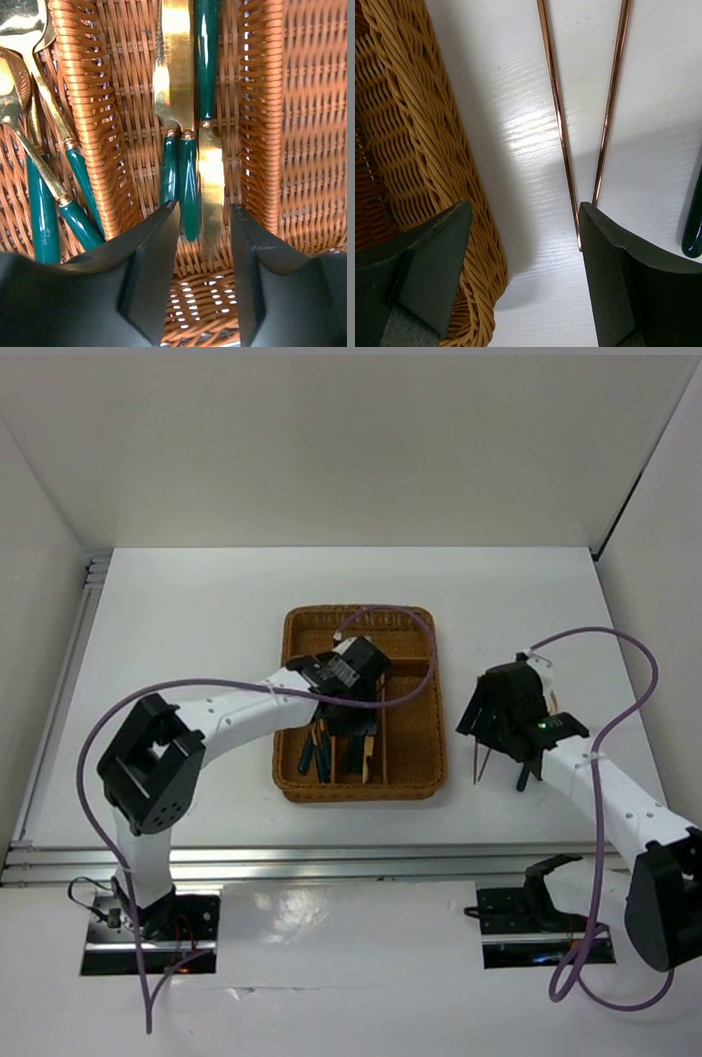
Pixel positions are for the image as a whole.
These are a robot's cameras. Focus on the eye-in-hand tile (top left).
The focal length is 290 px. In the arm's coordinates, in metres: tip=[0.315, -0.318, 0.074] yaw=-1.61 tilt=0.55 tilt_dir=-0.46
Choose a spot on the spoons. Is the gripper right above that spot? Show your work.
Spoons: at (1, 86)
Where the gripper would land: (190, 179)
Gap right in the image ≈ -0.098 m
Gap up in the image ≈ 0.059 m
Image right, in the arm's axes = (cos(yaw), sin(yaw)) = (cos(-1.61), sin(-1.61)) = (-0.039, -0.999)
Image up, in the arm's axes = (-sin(yaw), cos(yaw)) = (0.999, -0.039)
Move = gap right · image right + gap up · image up = -0.098 · (-0.039, -0.999) + 0.059 · (0.999, -0.039) = (0.063, 0.096) m
Target = tip + move = (0.315, -0.318) + (0.063, 0.096) = (0.378, -0.222) m
Distance to move = √(0.063² + 0.096²) = 0.115 m
Lined up (within 0.02 m)? 0.115 ≥ 0.02, so no
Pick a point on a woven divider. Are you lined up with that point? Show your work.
Woven divider: at (92, 109)
Where the gripper would land: (190, 179)
Gap right in the image ≈ -0.048 m
Gap up in the image ≈ 0.052 m
Image right, in the arm's axes = (cos(yaw), sin(yaw)) = (cos(-1.61), sin(-1.61)) = (-0.039, -0.999)
Image up, in the arm's axes = (-sin(yaw), cos(yaw)) = (0.999, -0.039)
Move = gap right · image right + gap up · image up = -0.048 · (-0.039, -0.999) + 0.052 · (0.999, -0.039) = (0.054, 0.046) m
Target = tip + move = (0.315, -0.318) + (0.054, 0.046) = (0.369, -0.272) m
Distance to move = √(0.054² + 0.046²) = 0.071 m
Lined up (within 0.02 m)? 0.071 ≥ 0.02, so no
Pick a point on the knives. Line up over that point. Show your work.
Knives: at (176, 73)
Where the gripper would land: (190, 179)
Gap right in the image ≈ -0.007 m
Gap up in the image ≈ 0.065 m
Image right, in the arm's axes = (cos(yaw), sin(yaw)) = (cos(-1.61), sin(-1.61)) = (-0.039, -0.999)
Image up, in the arm's axes = (-sin(yaw), cos(yaw)) = (0.999, -0.039)
Move = gap right · image right + gap up · image up = -0.007 · (-0.039, -0.999) + 0.065 · (0.999, -0.039) = (0.065, 0.004) m
Target = tip + move = (0.315, -0.318) + (0.065, 0.004) = (0.380, -0.314) m
Distance to move = √(0.065² + 0.004²) = 0.065 m
Lined up before the move (within 0.02 m)? 0.065 ≥ 0.02, so no
